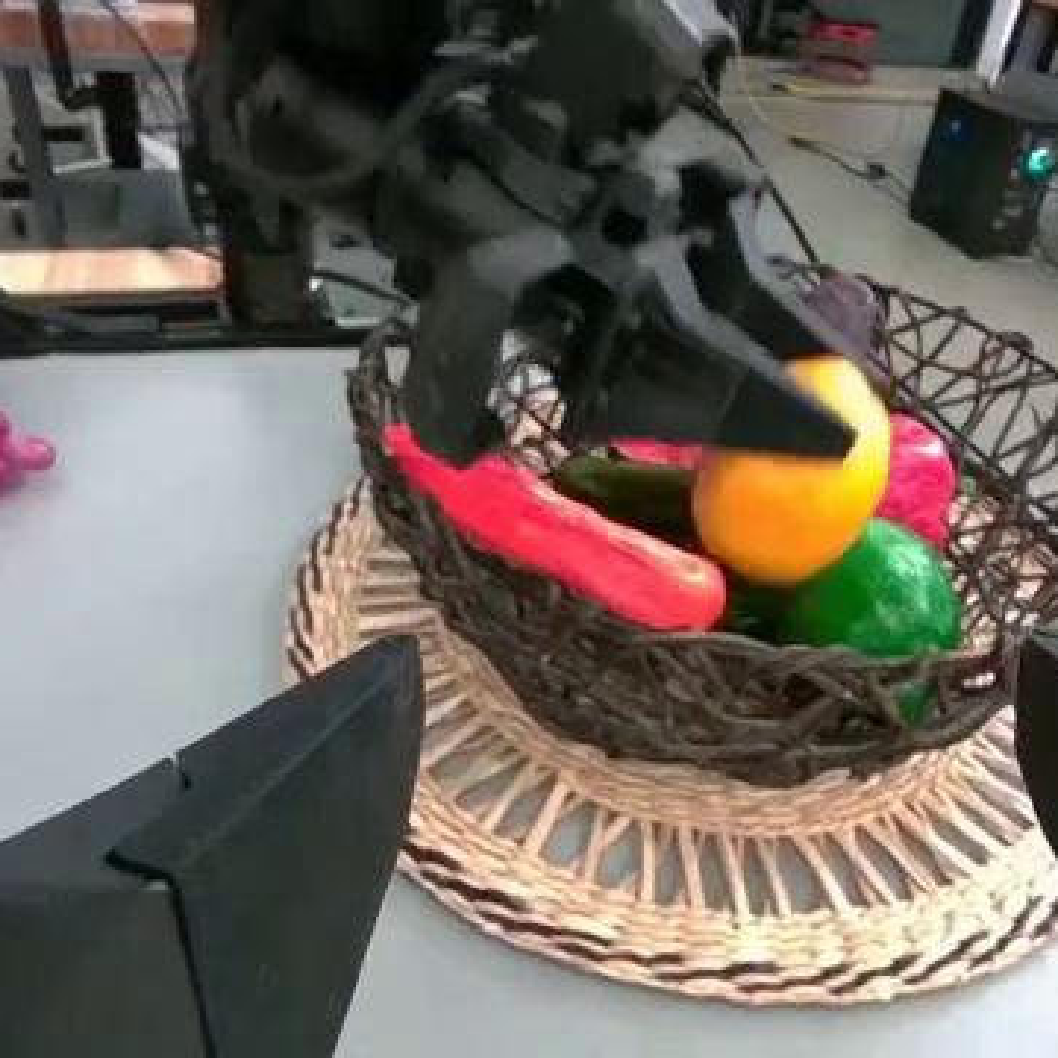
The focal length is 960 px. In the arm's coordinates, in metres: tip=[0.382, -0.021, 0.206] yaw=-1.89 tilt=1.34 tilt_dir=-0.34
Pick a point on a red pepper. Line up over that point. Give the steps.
Red pepper: at (553, 530)
Spot straight below the gripper: below the image
Gap right in the image ≈ -0.033 m
Gap up in the image ≈ 0.195 m
Image right, in the arm's axes = (cos(yaw), sin(yaw)) = (cos(-1.89), sin(-1.89)) = (-0.314, -0.949)
Image up, in the arm's axes = (-sin(yaw), cos(yaw)) = (0.949, -0.314)
Move = gap right × image right + gap up × image up = -0.033 × (-0.314, -0.949) + 0.195 × (0.949, -0.314) = (0.195, -0.030) m
Target = tip + move = (0.382, -0.021) + (0.195, -0.030) = (0.577, -0.051) m
Length of the move = √(0.195² + (-0.030)²) = 0.197 m
Lined up to begin with (within 0.02 m)? 0.197 ≥ 0.02, so no
